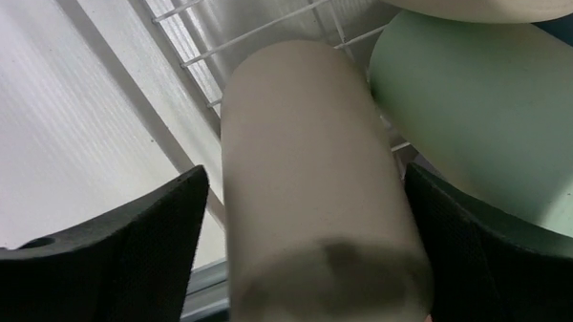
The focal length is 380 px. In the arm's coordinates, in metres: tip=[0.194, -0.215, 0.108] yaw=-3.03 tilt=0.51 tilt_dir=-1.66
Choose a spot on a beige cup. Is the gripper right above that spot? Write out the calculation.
Beige cup: pixel (330, 273)
Where the gripper would land: (303, 171)
Error right in the image ≈ 0.001 m
Error up in the image ≈ 0.001 m
Image right, in the arm's axes = (cos(yaw), sin(yaw)) = (cos(-3.03), sin(-3.03)) = (-0.994, -0.111)
Image up, in the arm's axes = (-sin(yaw), cos(yaw)) = (0.111, -0.994)
Move = error right × image right + error up × image up = 0.001 × (-0.994, -0.111) + 0.001 × (0.111, -0.994) = (-0.001, -0.001) m
Goal = tip + move = (0.194, -0.215) + (-0.001, -0.001) = (0.193, -0.216) m
Length of the move = √((-0.001)² + (-0.001)²) = 0.001 m
Lined up (within 0.02 m)? 0.001 < 0.02, so yes
